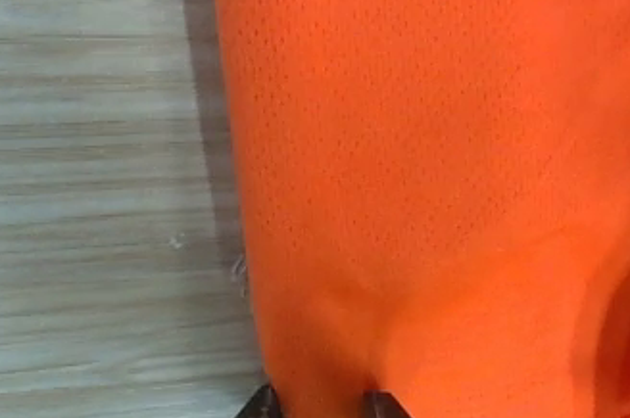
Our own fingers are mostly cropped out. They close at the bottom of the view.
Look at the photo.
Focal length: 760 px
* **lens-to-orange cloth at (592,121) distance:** 0.14 m.
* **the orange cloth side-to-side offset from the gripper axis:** Right 0.05 m.
